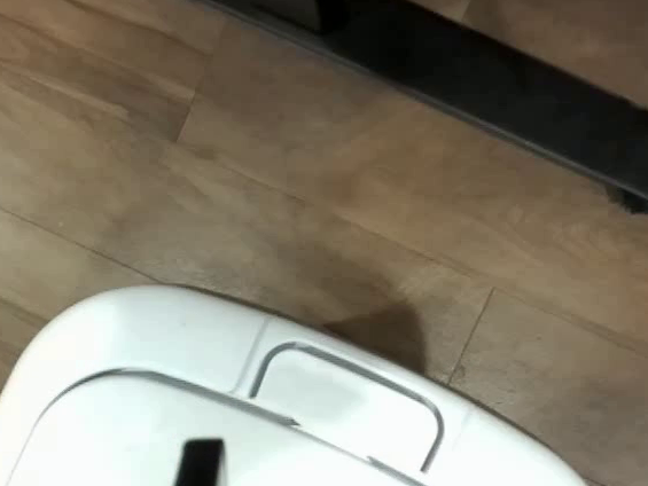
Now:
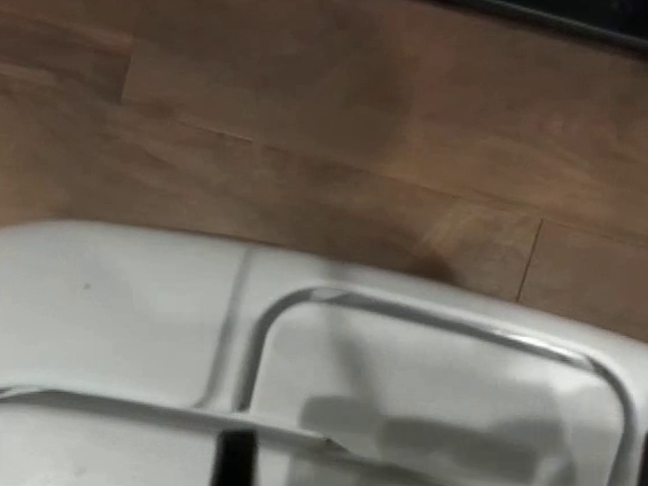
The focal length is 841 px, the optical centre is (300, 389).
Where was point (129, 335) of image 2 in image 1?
[201, 352]
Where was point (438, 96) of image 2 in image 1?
[428, 178]
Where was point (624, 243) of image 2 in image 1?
[554, 316]
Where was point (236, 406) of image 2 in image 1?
[249, 395]
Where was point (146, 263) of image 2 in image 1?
[215, 317]
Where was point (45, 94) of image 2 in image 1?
[117, 125]
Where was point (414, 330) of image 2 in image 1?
[342, 372]
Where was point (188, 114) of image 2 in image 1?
[229, 159]
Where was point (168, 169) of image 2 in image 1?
[206, 199]
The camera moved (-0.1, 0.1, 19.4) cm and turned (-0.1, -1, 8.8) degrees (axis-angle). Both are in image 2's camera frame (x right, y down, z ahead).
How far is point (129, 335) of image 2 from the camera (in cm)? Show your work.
In image 1: (201, 352)
Lens distortion: small
With the camera's turn undone = (201, 352) rotated by (0.1, 1, -8.8) degrees = (211, 365)
Shift in x = 211 - 129 = 82 px
Pixels from centre = 211 - 300 = -89 px
Depth = (focal length · move right - pixels from centre · move ahead) / shift = (841 · (-0.1) - (-89) · 19.4) / 82 = (-84.1 - (-1726.6)) / 82 = 1642.5 / 82 = 20.0 cm
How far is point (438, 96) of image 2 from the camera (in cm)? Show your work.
In image 1: (428, 178)
Lens distortion: small
With the camera's turn undone = (428, 178) rotated by (0.1, 1, -8.8) degrees = (409, 158)
Shift in y = 158 - 96 = 62 px
Pixels from centre = 158 - 389 = -231 px
Depth = (focal length · move down - pixels from centre · move ahead) / shift = (841 · 0.1 - (-231) · 19.4) / 62 = (84.1 - (-4481.4)) / 62 = 4565.5 / 62 = 73.6 cm
